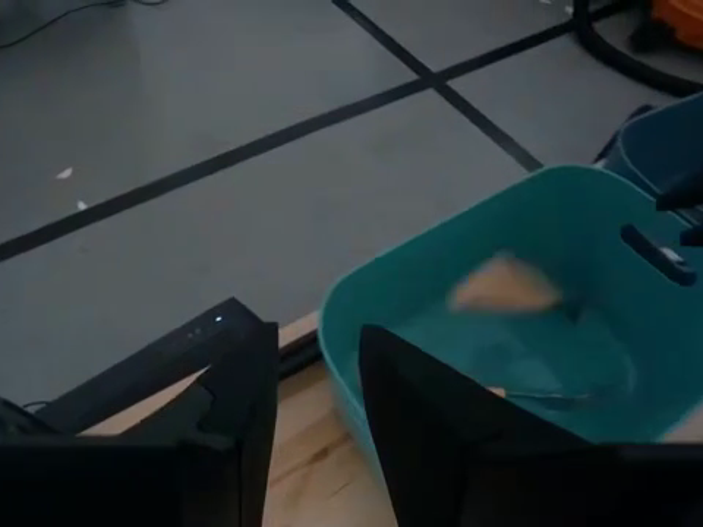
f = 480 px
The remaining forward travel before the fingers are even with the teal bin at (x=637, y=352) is 9.6 inches.
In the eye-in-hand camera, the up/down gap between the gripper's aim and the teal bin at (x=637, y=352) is 5.6 inches down.
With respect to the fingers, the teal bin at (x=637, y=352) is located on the right.
